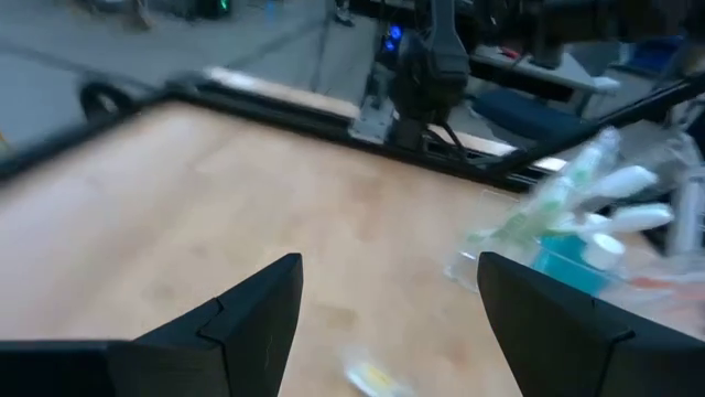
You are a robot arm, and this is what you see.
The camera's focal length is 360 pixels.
camera-to-spot at column 420, row 27 distance: 47.4 centimetres
viewer distance to the spot at column 154, row 55: 300.0 centimetres
the spot at column 408, row 57 depth estimate: 46.7 centimetres
the spot at column 387, row 109 distance from lens: 60.2 centimetres
the spot at column 457, row 57/the spot at column 574, row 30 closer to camera: The spot at column 574, row 30
real distance the spot at column 457, row 57 to the spot at column 408, row 57: 6.3 centimetres
the spot at column 60, row 44 observed depth: 278.6 centimetres
